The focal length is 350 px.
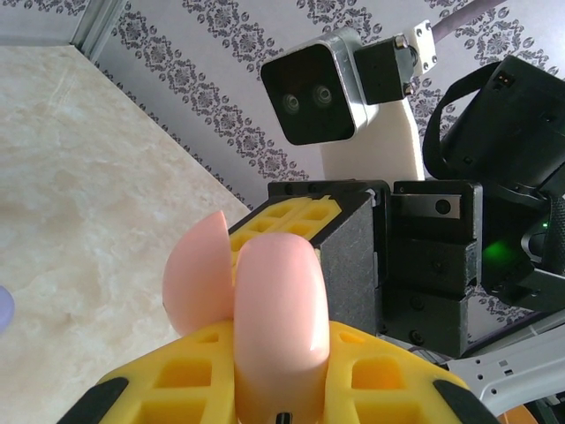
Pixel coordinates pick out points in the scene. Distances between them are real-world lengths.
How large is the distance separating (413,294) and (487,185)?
0.084 metres

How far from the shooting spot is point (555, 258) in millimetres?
197

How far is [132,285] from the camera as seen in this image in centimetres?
38.5

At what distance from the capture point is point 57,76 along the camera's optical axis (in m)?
0.524

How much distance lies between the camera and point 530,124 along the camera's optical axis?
164 mm

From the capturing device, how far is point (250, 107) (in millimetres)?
653

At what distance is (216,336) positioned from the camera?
7.8 cm

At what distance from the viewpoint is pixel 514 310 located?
67.0 centimetres

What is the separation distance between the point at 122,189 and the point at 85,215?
0.077 m

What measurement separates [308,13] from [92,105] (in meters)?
0.377

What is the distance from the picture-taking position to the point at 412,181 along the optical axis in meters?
0.148

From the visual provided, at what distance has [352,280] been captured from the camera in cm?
12.2

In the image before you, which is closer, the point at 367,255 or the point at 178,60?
the point at 367,255

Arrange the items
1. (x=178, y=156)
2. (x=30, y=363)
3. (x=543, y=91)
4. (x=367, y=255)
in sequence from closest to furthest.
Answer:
(x=367, y=255) < (x=543, y=91) < (x=30, y=363) < (x=178, y=156)

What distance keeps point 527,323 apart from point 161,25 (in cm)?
88.8

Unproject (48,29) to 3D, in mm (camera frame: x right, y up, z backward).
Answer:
(-381, 309, -573)

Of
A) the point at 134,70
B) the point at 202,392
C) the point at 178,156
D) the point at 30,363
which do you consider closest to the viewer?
the point at 202,392

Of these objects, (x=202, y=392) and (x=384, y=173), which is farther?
(x=384, y=173)

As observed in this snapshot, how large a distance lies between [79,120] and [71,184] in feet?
0.435

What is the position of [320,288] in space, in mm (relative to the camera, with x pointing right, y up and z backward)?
(9, -16, -74)

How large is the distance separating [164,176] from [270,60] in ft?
1.439

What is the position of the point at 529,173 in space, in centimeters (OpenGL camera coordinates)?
(12.8, 2.1, -17.4)

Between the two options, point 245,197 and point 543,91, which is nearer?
point 543,91
